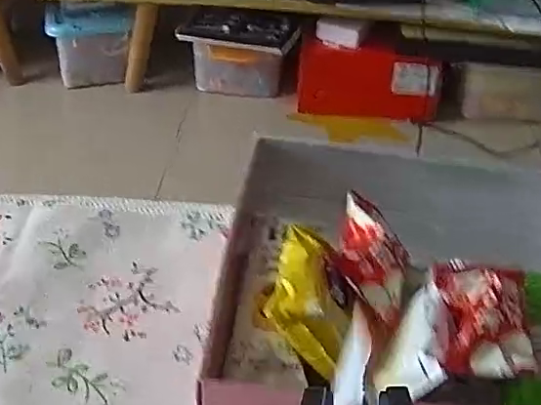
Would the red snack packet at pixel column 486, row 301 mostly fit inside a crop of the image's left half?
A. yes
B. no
B. no

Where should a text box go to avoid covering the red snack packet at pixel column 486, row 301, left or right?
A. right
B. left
B. left

